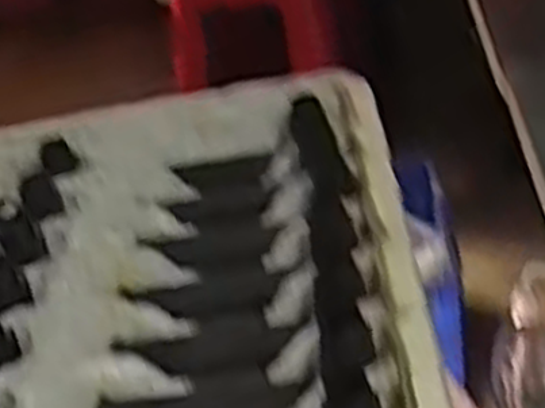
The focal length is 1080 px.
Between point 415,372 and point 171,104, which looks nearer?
point 415,372

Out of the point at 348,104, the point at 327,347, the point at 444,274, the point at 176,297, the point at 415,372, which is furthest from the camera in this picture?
the point at 444,274

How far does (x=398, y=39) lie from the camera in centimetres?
194.2

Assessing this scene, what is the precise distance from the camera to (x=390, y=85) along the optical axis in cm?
193.5

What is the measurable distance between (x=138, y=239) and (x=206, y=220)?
5.0 cm

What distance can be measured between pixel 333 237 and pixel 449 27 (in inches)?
56.44

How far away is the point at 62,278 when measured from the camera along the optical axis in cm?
57.2

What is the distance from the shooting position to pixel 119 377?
0.501 meters

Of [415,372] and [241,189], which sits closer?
[415,372]

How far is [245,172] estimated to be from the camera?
0.684 m

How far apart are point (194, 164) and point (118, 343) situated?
0.655 ft

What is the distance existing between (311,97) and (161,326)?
0.617 ft

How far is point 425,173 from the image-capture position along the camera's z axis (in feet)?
4.991

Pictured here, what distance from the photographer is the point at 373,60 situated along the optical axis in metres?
1.969

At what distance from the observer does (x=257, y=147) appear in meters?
0.680

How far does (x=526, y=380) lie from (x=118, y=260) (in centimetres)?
79.5

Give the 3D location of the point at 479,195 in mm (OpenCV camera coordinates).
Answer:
(372, -16, 1933)

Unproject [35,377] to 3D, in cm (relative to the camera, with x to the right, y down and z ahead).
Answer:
(-10.9, 8.0, 49.7)

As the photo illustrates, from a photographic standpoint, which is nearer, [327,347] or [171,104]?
[327,347]

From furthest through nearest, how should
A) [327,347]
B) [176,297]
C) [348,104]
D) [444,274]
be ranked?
[444,274] → [348,104] → [176,297] → [327,347]

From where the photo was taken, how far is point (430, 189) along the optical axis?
1517 millimetres

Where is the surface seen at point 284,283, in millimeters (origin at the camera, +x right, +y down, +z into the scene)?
(6, 40, 542)

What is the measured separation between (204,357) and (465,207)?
1.467m
